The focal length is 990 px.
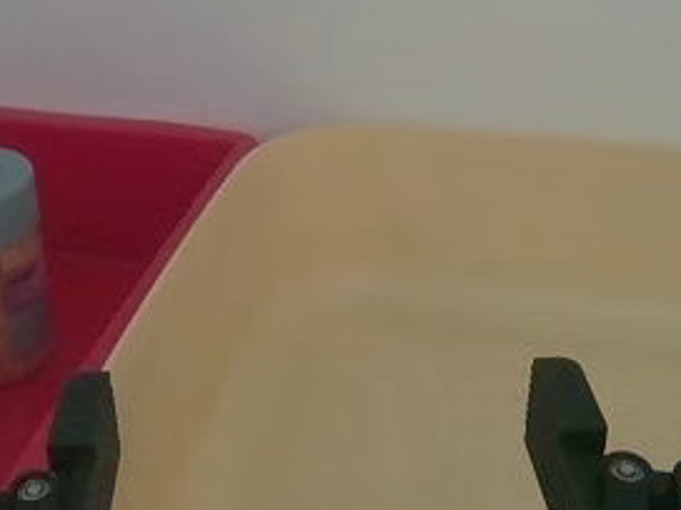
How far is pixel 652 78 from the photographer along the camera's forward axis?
1.279 feet

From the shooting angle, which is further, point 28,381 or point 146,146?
point 146,146

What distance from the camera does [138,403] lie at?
284mm

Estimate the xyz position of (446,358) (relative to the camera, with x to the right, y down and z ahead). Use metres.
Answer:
(0.042, 0.041, 0.398)

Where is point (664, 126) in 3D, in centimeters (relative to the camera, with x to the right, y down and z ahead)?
(12.9, -5.2, 39.7)

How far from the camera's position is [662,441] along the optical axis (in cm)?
36.4

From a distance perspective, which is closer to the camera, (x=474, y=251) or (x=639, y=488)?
(x=639, y=488)

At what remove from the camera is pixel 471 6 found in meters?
0.390

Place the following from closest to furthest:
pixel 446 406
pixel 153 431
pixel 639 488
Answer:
pixel 639 488 → pixel 153 431 → pixel 446 406

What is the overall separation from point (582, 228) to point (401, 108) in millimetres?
90

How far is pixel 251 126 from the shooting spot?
0.435 meters

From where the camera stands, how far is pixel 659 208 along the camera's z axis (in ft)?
1.328

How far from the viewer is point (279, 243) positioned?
406 millimetres

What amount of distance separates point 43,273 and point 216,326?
0.071 metres

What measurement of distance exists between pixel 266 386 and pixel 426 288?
0.294 ft

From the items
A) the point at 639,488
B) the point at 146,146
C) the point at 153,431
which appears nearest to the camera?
the point at 639,488

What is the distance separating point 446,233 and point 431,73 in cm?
6.8

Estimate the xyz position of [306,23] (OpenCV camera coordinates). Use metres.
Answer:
(-0.014, -0.097, 0.408)

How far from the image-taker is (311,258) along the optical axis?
1.385ft

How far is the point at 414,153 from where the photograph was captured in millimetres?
408

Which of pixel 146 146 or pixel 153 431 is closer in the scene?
pixel 153 431

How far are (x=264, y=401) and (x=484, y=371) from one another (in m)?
0.087

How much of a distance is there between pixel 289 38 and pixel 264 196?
2.85 inches
